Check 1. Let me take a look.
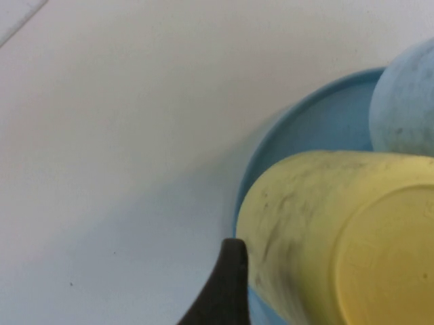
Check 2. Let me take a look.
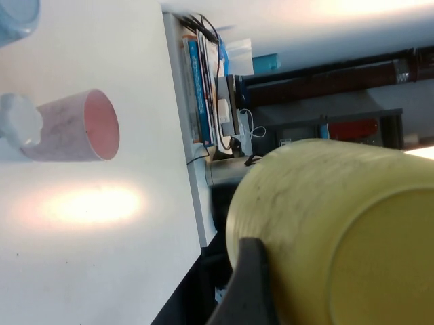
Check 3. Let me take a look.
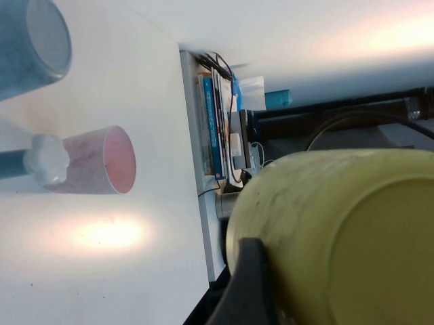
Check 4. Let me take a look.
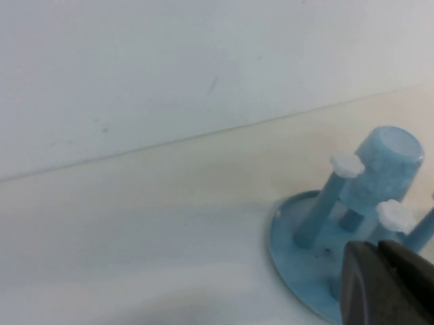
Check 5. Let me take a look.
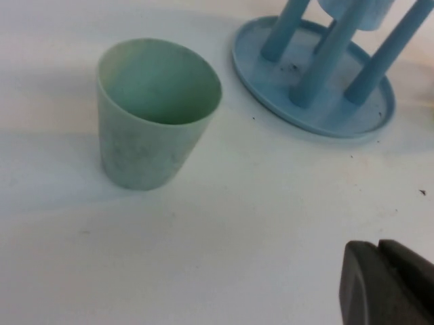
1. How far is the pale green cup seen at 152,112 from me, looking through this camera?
30.2 centimetres
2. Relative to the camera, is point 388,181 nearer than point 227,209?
no
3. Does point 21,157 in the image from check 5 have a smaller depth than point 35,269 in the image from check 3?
yes
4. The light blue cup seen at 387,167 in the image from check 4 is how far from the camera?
44.4 centimetres
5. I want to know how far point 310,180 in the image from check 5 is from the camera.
36.0 centimetres
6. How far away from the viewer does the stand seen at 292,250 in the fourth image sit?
49.1 centimetres
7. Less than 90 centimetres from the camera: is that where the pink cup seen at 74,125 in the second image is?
yes
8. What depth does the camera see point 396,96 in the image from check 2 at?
393.2 centimetres
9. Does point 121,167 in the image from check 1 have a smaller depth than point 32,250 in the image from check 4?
yes
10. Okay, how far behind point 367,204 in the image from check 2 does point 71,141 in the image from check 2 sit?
34.4 centimetres
